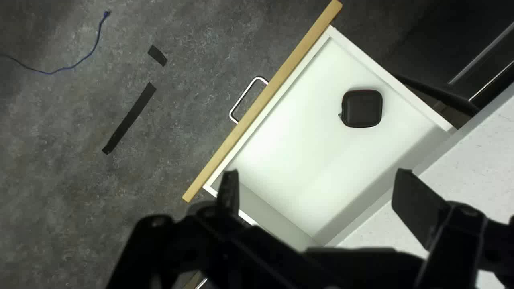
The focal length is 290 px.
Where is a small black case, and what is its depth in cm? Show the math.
Pixel: (362, 108)
Endpoints: (341, 108), (382, 108)
Size in the image = 382 - 341 = 41 px
Actual size ≈ 7.4 cm
Depth = focal length × actual size / size in the image = 290 × 7.4 / 41 = 52.3 cm
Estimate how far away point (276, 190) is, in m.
0.67
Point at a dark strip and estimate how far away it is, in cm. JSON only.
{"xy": [129, 119], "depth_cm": 149.4}
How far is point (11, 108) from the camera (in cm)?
159.5
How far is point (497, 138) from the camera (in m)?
0.43
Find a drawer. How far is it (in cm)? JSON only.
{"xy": [305, 152], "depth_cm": 63.3}
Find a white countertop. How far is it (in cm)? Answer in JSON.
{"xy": [478, 168], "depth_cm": 45.1}
